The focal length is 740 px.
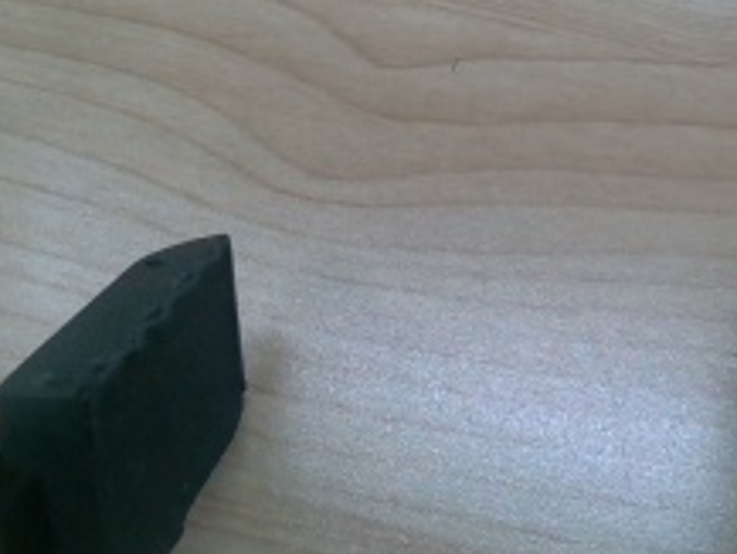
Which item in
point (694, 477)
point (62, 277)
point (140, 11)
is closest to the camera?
point (694, 477)

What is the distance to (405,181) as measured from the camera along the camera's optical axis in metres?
0.12

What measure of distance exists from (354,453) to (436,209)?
0.129 feet

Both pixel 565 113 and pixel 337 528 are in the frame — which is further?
pixel 565 113

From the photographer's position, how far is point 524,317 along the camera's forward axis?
0.11m

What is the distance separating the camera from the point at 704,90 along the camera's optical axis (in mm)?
120

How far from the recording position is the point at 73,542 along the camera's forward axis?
0.07 m

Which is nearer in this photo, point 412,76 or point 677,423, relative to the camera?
point 677,423

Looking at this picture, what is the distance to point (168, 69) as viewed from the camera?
5.31 inches

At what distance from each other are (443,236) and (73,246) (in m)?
0.06

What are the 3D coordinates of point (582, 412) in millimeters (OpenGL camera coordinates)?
(30, -19, -100)

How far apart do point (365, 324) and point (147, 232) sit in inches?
1.50

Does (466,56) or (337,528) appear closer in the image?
(337,528)

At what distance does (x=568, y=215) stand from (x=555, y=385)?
0.03 m

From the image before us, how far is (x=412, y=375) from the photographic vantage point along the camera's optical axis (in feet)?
0.34

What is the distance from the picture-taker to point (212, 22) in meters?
0.14

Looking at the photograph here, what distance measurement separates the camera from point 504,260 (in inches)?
4.38

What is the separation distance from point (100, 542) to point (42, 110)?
91 millimetres

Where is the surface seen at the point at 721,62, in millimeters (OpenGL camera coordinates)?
(63, 38, -123)

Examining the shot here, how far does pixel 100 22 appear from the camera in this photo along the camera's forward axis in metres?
0.14

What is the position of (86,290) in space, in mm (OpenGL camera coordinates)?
(-42, -2, -117)

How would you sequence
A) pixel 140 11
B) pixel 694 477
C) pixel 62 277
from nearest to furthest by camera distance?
1. pixel 694 477
2. pixel 62 277
3. pixel 140 11

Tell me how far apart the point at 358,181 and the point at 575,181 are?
35mm
